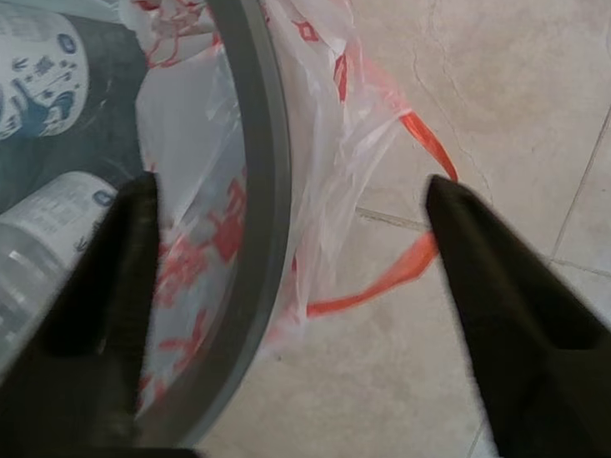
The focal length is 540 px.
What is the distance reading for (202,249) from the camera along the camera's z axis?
0.167m

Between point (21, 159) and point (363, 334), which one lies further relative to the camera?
point (363, 334)

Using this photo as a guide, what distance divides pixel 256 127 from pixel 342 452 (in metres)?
0.421

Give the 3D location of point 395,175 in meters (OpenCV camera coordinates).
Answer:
(0.068, -0.042, 0.425)

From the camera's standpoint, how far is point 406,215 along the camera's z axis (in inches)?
17.12

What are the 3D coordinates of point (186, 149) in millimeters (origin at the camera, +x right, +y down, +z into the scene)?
(-39, -26, 169)

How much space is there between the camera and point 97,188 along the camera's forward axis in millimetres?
265

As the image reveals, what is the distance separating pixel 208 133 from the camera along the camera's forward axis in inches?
6.38

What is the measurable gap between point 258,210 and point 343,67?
0.213 ft

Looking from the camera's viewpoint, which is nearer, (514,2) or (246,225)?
(246,225)

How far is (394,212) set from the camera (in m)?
0.433

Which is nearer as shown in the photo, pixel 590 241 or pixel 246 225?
pixel 246 225

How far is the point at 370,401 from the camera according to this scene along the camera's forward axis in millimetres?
477

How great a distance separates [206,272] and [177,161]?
0.038m

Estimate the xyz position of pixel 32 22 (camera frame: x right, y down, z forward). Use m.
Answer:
(-0.120, -0.091, 0.221)

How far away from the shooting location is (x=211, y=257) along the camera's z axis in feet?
0.542

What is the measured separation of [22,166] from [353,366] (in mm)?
315

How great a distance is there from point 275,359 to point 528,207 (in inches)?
9.41

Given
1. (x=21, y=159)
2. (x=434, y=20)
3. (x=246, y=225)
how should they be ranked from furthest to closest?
(x=434, y=20) → (x=21, y=159) → (x=246, y=225)

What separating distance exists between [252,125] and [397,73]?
0.290 meters

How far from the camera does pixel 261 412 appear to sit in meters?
0.472

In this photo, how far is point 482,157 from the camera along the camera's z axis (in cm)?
42.7

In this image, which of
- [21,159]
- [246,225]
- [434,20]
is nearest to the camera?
[246,225]
